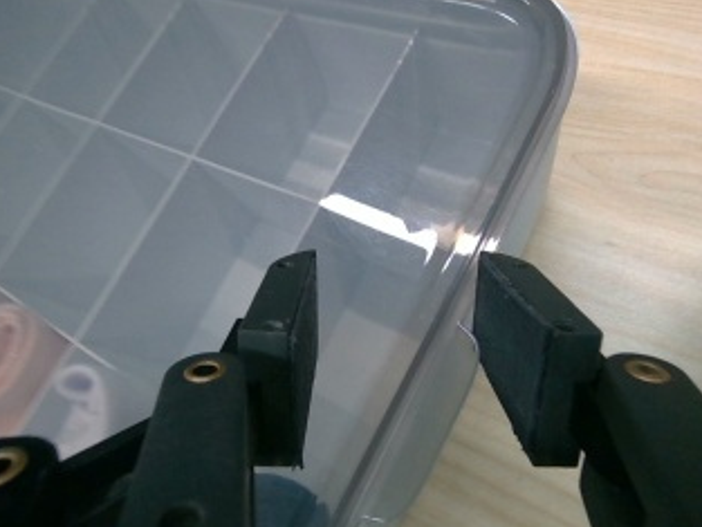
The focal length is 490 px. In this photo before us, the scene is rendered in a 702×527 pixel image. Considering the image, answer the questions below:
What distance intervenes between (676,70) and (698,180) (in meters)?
0.053

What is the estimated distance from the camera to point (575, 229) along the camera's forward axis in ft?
0.619

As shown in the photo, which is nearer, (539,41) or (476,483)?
(539,41)

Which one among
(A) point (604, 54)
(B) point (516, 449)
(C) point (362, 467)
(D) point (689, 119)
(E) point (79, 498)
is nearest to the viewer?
(E) point (79, 498)

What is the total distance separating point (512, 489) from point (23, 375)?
6.70 inches

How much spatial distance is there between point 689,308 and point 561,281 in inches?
1.65

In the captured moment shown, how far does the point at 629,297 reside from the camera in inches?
6.84

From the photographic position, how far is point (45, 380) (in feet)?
0.540

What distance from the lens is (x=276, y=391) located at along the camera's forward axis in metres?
0.073

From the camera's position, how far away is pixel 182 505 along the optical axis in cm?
4.9

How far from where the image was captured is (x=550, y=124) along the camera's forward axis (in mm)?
123

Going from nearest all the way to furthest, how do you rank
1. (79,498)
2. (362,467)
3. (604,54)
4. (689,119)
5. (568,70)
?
(79,498) < (362,467) < (568,70) < (689,119) < (604,54)

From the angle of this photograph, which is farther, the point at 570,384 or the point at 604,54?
the point at 604,54

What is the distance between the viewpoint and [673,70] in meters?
0.200

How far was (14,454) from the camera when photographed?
59 mm

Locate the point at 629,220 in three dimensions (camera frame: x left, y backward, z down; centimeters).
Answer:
(-10.6, -18.3, -1.6)

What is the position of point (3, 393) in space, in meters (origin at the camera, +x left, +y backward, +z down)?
(0.116, -0.163, 0.044)

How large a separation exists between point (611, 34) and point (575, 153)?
2.52 inches

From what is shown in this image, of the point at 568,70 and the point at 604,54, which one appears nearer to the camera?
the point at 568,70

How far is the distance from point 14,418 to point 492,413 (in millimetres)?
161

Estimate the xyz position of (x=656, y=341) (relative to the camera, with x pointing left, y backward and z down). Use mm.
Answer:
(-105, -166, 27)

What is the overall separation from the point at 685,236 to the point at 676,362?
0.047 m

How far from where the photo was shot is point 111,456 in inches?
2.52
